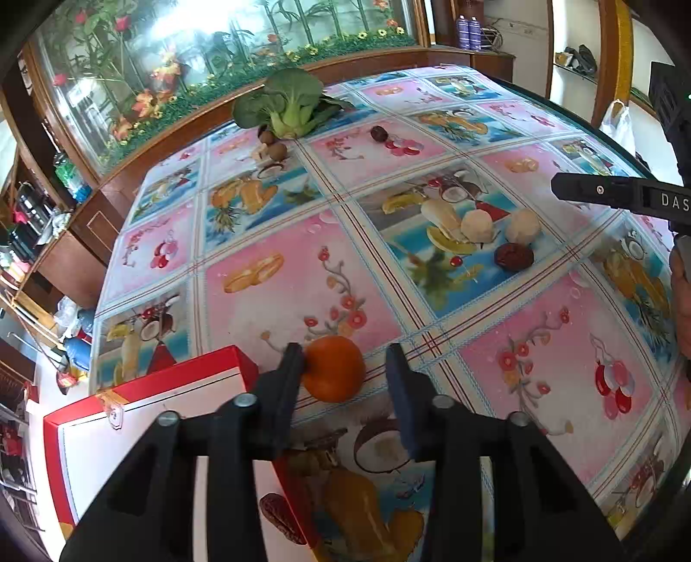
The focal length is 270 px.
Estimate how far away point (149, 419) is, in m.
0.131
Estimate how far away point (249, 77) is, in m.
0.848
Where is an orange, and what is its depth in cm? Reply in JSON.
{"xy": [334, 363], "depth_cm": 12.0}
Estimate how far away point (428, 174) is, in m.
0.225
